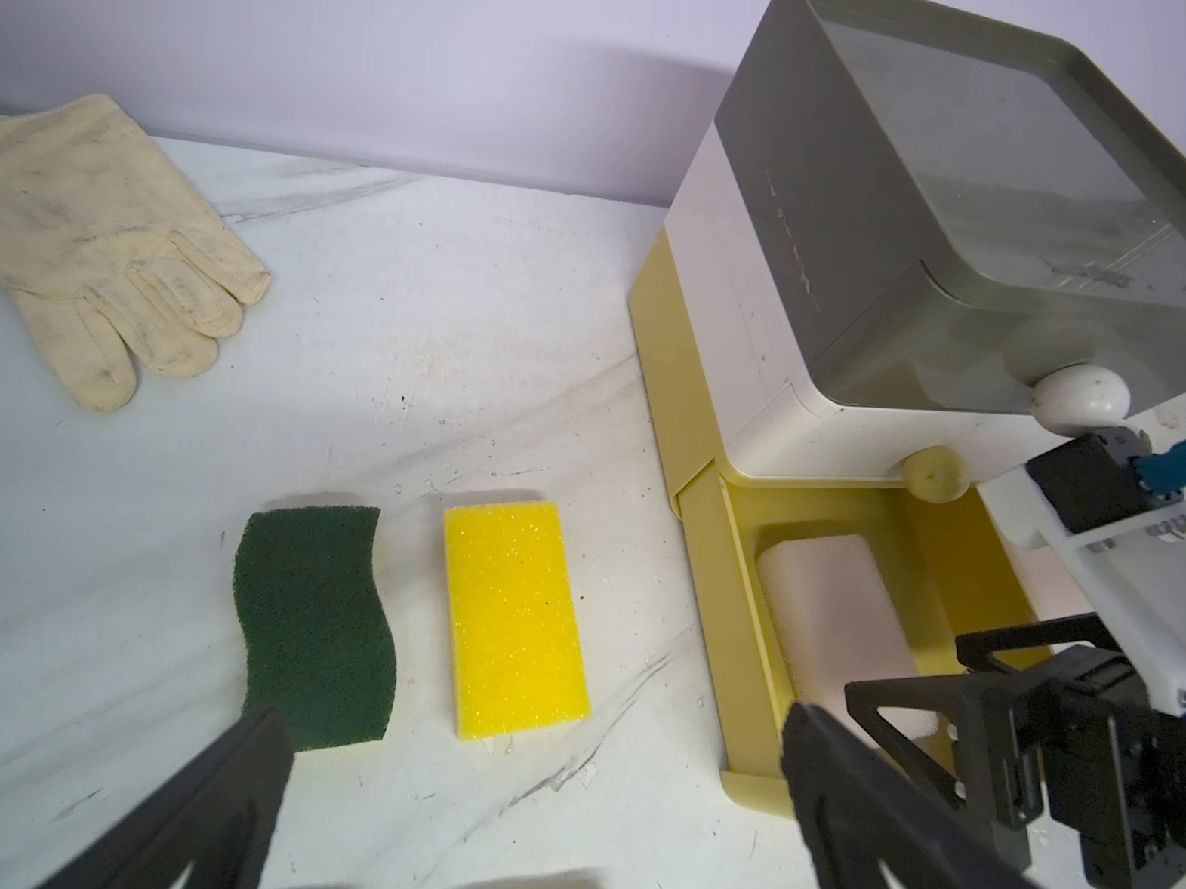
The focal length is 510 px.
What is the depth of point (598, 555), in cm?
32.7
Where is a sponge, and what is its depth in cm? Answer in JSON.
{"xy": [825, 611], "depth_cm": 30.9}
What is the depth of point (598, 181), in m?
0.508
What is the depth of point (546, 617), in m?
0.283
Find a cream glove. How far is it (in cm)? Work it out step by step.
Position in the image: (81, 235)
Edges: (3, 290), (173, 163)
Apparent span = √((173 − 3)² + (290 − 163)²) = 212 px
Real span ≈ 13.8 cm
Distance = focal length × real span / apparent span = 510 × 13.8 / 212 = 33.2 cm
